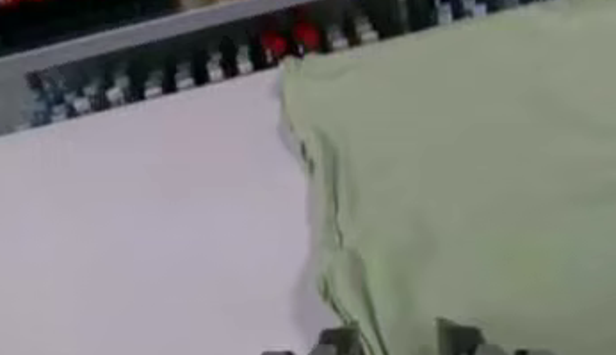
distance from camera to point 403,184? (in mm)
It's about 393mm away.

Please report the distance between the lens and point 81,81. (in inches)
I'd say 60in.

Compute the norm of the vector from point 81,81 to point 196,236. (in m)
Looks like 1.24m.

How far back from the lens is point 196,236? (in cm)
Its depth is about 41cm.

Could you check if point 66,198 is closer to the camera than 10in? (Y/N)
N

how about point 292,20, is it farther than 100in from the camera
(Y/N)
N

